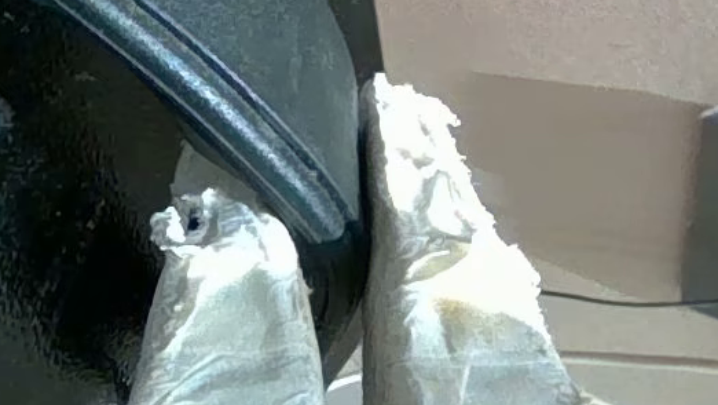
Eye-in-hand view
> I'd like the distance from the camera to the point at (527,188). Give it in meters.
Around 0.569 meters.
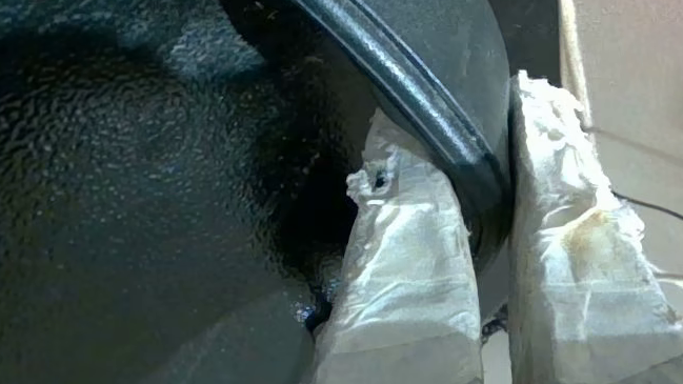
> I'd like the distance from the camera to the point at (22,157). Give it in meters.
Around 0.113 meters.
